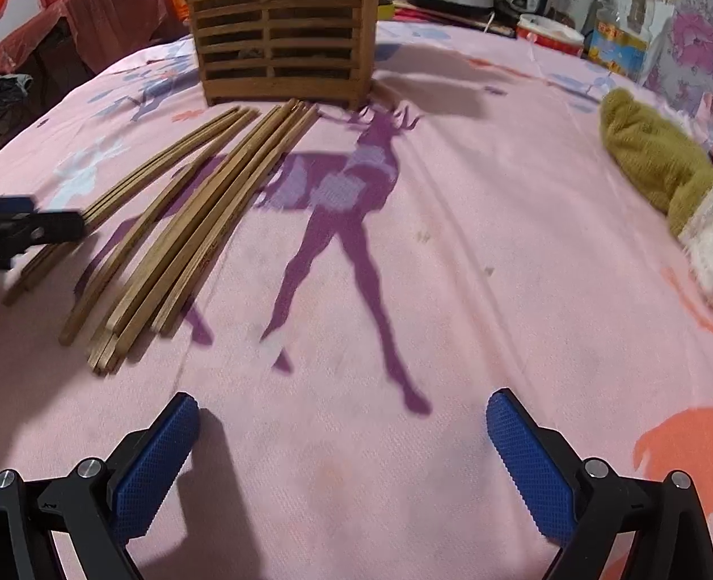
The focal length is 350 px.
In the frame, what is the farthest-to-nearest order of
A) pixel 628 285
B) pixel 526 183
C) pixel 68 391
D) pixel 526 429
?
pixel 526 183, pixel 628 285, pixel 68 391, pixel 526 429

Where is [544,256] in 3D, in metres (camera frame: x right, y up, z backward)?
(0.091, 0.017, -0.151)

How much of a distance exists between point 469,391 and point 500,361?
0.02 m

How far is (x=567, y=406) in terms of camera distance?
0.357ft

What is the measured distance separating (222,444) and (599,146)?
0.34 m

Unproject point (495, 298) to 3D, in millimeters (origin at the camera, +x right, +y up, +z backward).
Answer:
(57, -3, -137)

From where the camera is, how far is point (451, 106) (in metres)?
0.24

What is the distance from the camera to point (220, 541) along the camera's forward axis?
0.270 ft

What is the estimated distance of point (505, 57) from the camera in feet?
1.15

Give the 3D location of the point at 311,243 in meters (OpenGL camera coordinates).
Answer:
(-0.020, 0.021, -0.154)

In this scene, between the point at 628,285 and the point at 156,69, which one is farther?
the point at 156,69

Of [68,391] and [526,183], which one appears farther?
[526,183]

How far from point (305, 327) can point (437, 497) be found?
0.252 ft

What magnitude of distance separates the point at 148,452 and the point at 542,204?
0.691 feet

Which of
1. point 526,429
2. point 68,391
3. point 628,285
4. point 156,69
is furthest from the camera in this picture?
point 156,69

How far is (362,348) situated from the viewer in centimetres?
12.5

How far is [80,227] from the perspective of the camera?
150mm

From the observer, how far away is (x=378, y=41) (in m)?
0.35

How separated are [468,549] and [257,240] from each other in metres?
0.15

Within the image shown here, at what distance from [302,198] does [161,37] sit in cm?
218.9

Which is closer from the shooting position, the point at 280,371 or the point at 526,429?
the point at 526,429

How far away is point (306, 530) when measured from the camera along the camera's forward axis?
0.286 feet

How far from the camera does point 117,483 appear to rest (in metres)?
0.06
